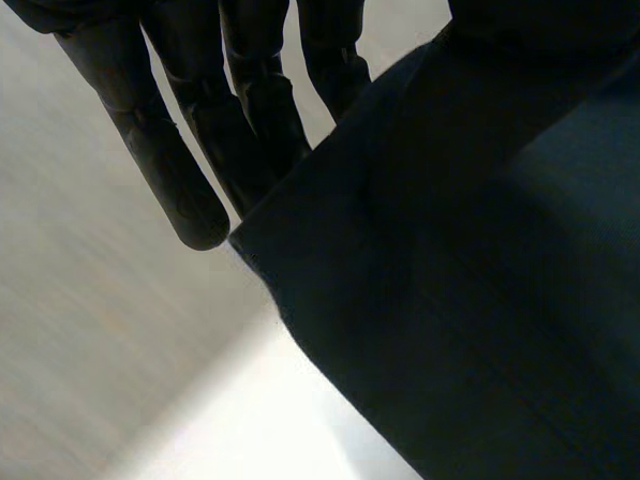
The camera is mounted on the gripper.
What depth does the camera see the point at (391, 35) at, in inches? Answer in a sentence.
In camera coordinates, the point at (391, 35) has a depth of 26.2 in.
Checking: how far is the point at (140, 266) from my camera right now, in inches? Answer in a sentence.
In this image, the depth of the point at (140, 266) is roughly 22.6 in.
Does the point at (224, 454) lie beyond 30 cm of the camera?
Yes.
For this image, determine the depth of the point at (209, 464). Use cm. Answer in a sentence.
The camera is separated from the point at (209, 464) by 43.6 cm.
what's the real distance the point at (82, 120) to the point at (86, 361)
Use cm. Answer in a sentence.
The 3D distance between the point at (82, 120) and the point at (86, 361) comes to 32.0 cm.
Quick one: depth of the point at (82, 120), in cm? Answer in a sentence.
The point at (82, 120) appears at a camera distance of 52.7 cm.
